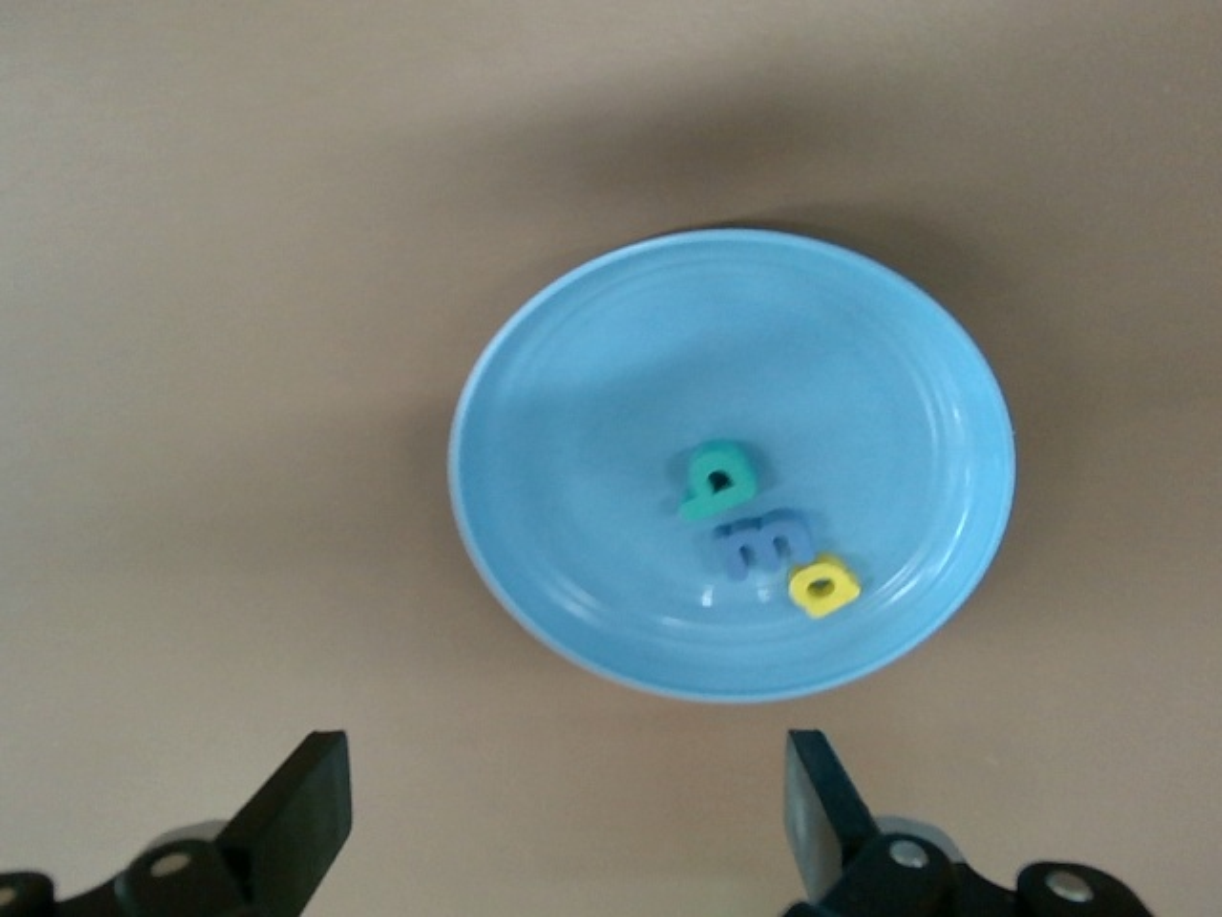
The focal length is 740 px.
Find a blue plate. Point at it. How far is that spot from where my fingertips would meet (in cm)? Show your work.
Where the fingertips would meet: pixel (570, 746), depth ≈ 16.4 cm
Blue plate: pixel (783, 344), depth ≈ 25.0 cm
Ahead = object depth − fingertip depth = 25.0 − 16.4 = 8.6 cm
Right of the fingertips ≈ 6.7 cm
Down from the fingertips ≈ -10.3 cm
Distance = √(ahead² + right² + down²) = √(8.6² + 6.7² + (-10.3)²) = 15.0 cm
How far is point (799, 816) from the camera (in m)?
0.138
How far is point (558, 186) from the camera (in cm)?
23.8
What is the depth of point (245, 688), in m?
0.382
